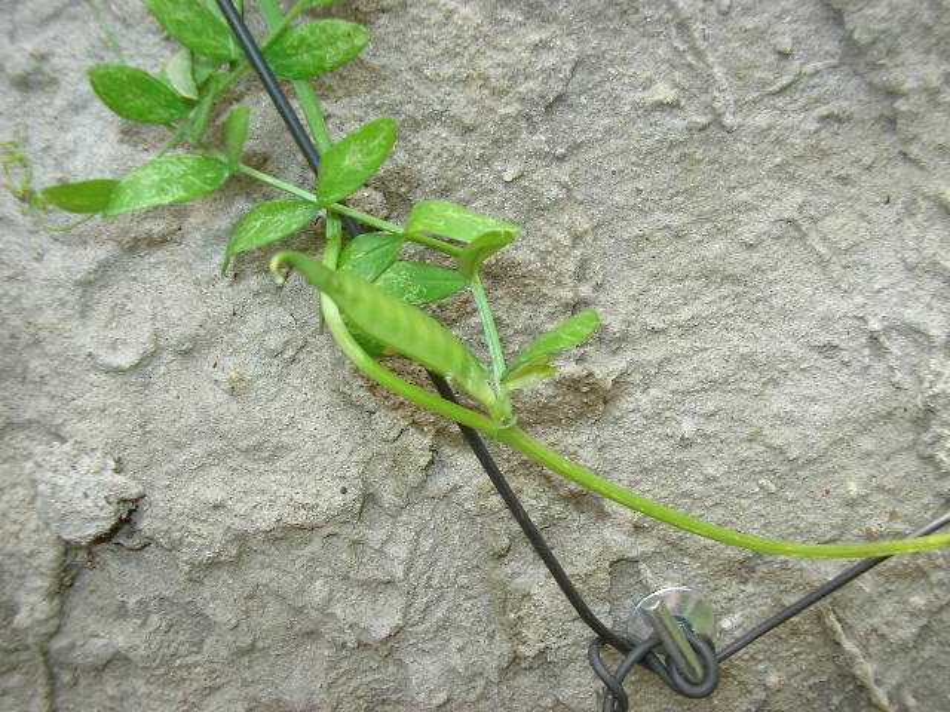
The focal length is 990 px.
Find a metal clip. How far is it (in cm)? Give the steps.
Location: (673, 623)
Opposite edges: (655, 594), (702, 675)
Span in the image = √((702 - 655)² + (675 - 594)²) = 94 px
True span ≈ 1.9 cm
Depth = focal length × true span / span in the image = 990 × 1.9 / 94 = 20.0 cm
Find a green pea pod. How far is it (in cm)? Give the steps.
Location: (398, 324)
Opposite edges: (279, 252), (496, 398)
Span in the image = √((496 - 279)² + (398 - 252)²) = 262 px
True span ≈ 4.2 cm
Depth = focal length × true span / span in the image = 990 × 4.2 / 262 = 15.9 cm
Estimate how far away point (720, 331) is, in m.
0.20
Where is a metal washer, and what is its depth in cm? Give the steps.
Location: (679, 608)
Opposite edges: (631, 614), (714, 611)
Span in the image = √((714 - 631)² + (614 - 611)²) = 83 px
True span ≈ 1.7 cm
Depth = focal length × true span / span in the image = 990 × 1.7 / 83 = 20.3 cm
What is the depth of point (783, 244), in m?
0.20
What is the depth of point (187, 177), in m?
0.19
